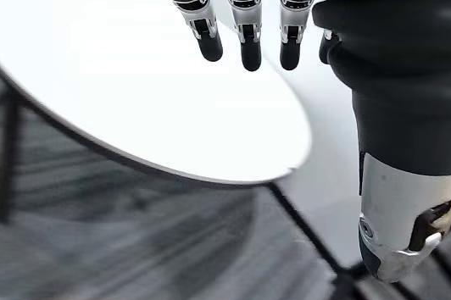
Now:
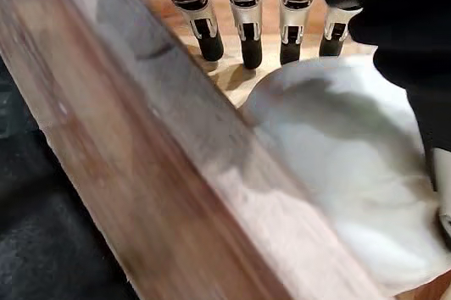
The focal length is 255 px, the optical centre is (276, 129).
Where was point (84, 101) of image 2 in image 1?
out of view
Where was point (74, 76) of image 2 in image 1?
out of view
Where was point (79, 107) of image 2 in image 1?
out of view
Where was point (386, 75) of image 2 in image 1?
on the gripper
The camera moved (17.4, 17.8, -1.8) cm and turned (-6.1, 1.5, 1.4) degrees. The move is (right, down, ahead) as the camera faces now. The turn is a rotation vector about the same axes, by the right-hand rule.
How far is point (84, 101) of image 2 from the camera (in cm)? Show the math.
In image 1: out of view, so can't triangulate
Depth by eye ≈ 5.3 cm
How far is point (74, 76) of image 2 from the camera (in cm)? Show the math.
In image 1: out of view, so can't triangulate
Depth by eye ≈ 5.1 cm
